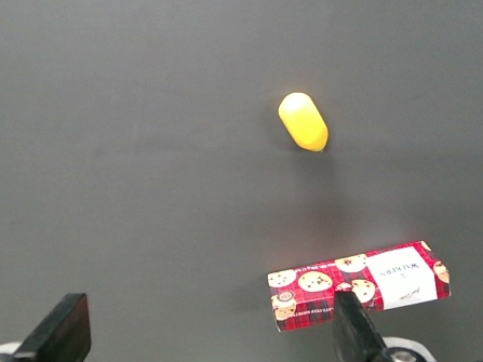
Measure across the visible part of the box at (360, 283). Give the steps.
True span ≈ 24.5 cm
Edge pixels: (272, 303), (444, 266)
Apparent span = √((444 - 272)² + (303 - 266)²) = 176 px
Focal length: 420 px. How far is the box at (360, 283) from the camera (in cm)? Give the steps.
Depth = focal length × true span / apparent span = 420 × 24.5 / 176 = 58.5 cm
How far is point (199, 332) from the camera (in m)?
0.659
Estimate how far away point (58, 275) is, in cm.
63.6
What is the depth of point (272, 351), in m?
0.665
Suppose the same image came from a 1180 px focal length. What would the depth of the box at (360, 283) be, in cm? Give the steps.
Depth = focal length × true span / apparent span = 1180 × 24.5 / 176 = 164.3 cm
